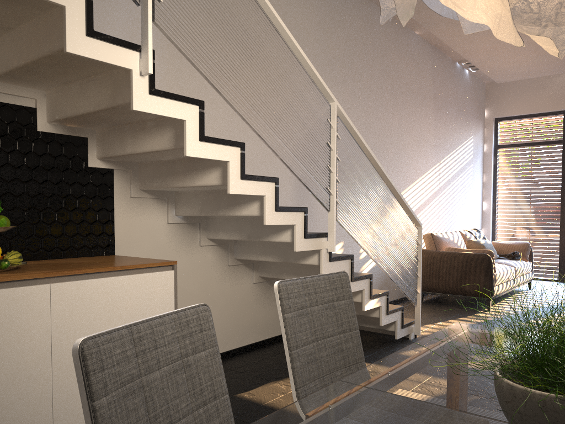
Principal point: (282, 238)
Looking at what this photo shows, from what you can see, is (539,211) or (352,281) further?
(539,211)

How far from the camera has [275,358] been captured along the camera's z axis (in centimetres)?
390

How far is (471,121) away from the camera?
8.36 metres

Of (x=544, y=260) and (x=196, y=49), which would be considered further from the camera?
(x=544, y=260)

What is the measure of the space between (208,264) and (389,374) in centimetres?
253

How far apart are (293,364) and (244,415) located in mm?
1333

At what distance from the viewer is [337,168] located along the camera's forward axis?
3302 mm

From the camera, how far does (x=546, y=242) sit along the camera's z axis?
28.1ft

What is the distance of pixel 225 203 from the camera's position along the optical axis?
3084 millimetres

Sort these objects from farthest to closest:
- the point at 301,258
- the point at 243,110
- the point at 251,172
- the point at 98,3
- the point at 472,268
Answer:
the point at 472,268, the point at 251,172, the point at 301,258, the point at 98,3, the point at 243,110

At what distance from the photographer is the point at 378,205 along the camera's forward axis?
12.4 feet

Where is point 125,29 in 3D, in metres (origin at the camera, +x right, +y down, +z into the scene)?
(-0.99, -1.31, 3.07)

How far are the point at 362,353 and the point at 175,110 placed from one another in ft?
4.51

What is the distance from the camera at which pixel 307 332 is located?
171 cm

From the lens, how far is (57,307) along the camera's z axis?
2.16m

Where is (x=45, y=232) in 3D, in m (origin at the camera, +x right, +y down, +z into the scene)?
(-1.31, -0.03, 2.70)

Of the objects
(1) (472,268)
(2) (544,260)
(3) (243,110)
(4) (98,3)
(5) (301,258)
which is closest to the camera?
(3) (243,110)

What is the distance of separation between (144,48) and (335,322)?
1.40 m

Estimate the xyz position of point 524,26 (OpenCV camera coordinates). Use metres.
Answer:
(0.53, -0.46, 1.07)

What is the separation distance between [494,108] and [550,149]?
1212 millimetres

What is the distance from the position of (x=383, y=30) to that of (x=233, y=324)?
396 centimetres

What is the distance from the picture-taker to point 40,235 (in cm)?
268

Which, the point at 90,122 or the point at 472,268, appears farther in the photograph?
the point at 472,268
